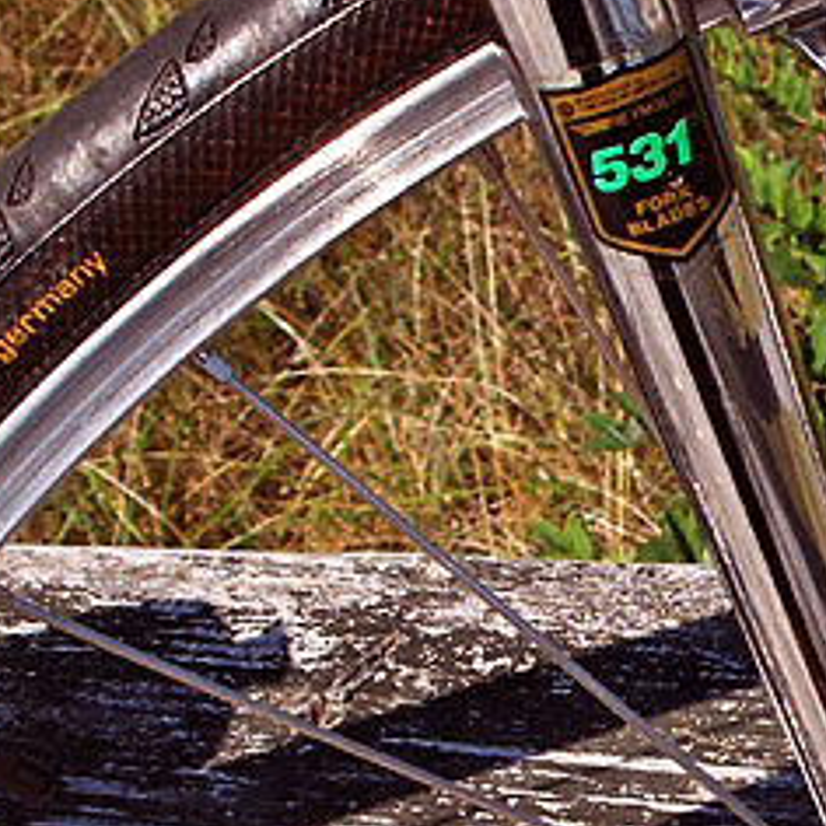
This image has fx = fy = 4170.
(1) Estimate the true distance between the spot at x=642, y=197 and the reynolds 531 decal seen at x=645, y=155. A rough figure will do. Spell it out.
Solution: eight millimetres
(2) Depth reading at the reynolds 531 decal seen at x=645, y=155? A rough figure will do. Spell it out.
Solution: seven hundred six millimetres
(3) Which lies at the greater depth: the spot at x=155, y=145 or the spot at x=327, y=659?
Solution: the spot at x=327, y=659
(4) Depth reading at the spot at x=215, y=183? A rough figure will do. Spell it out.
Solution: seven hundred forty-one millimetres
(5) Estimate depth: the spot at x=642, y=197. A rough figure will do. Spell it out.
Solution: seven hundred nine millimetres
